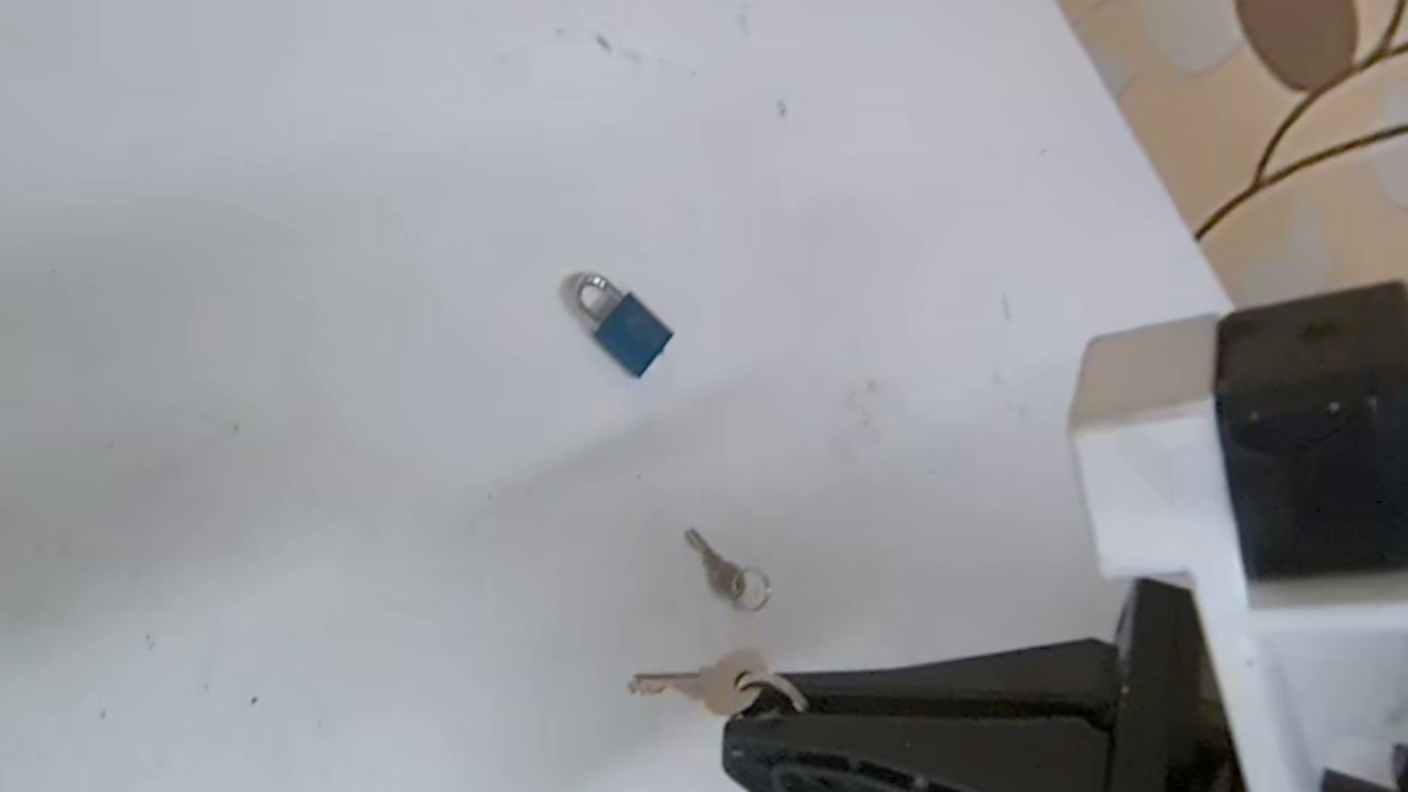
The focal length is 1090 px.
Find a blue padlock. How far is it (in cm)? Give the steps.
Position in the image: (622, 320)
Edges: (570, 278), (656, 357)
Size in pixels = sqrt((656 - 570)^2 + (357 - 278)^2) = 117 px
True size: about 4.6 cm
Depth = focal length * true size / size in pixels = 1090 * 4.6 / 117 = 42.9 cm
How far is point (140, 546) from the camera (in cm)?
33.4
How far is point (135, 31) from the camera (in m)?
0.392
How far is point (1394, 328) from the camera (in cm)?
14.8
